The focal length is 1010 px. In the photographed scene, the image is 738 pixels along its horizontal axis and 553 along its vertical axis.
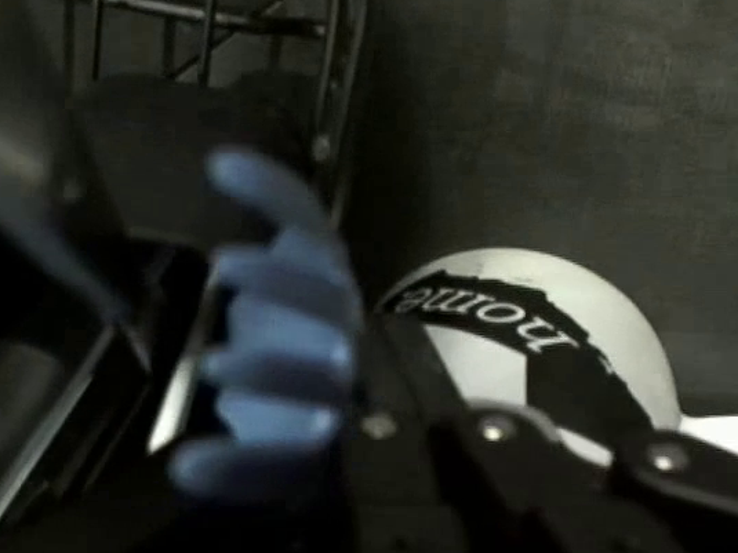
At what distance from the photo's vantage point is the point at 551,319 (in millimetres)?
240

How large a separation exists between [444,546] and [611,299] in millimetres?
184

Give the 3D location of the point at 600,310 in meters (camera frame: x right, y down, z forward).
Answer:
(0.055, 0.008, 0.261)

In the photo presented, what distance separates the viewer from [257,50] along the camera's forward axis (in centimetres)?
26.5

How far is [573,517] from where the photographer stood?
106 mm

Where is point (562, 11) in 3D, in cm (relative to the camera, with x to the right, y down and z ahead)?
(4.7, -6.6, 26.2)

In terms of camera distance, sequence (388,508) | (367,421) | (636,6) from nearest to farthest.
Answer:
(388,508) → (367,421) → (636,6)

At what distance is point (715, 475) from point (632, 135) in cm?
15.9

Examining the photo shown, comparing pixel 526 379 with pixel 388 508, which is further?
pixel 526 379

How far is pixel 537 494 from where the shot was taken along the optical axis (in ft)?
0.38

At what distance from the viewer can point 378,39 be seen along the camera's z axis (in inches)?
10.70

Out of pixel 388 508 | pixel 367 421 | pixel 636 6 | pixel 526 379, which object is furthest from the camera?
pixel 636 6

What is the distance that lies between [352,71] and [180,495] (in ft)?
0.44

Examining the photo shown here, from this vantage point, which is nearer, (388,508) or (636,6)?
(388,508)

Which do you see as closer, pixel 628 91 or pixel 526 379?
pixel 526 379

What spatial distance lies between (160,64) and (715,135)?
0.14 metres

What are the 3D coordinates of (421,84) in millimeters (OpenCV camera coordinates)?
(13, -51, 274)

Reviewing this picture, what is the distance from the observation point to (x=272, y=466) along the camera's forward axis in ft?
0.38

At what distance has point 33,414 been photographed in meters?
0.14

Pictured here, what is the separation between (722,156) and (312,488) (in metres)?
0.18

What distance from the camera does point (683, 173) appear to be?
27.1 cm

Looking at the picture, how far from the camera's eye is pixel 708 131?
267 millimetres

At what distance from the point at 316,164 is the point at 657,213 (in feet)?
0.34
